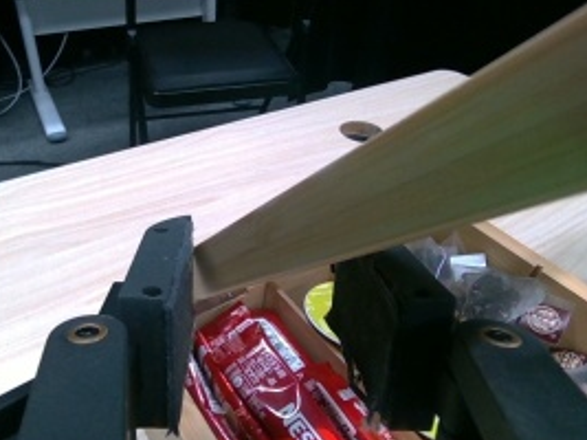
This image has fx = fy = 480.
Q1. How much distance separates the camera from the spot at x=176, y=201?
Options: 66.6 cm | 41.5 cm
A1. 41.5 cm

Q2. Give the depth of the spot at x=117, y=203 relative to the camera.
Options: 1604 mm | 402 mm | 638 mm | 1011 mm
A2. 402 mm

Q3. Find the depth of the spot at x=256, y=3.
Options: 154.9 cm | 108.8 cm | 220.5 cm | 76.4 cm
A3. 220.5 cm

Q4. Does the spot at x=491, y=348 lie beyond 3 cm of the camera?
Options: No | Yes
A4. Yes

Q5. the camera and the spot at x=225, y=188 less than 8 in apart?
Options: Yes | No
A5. No

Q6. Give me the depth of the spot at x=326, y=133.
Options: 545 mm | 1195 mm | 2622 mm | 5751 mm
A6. 545 mm

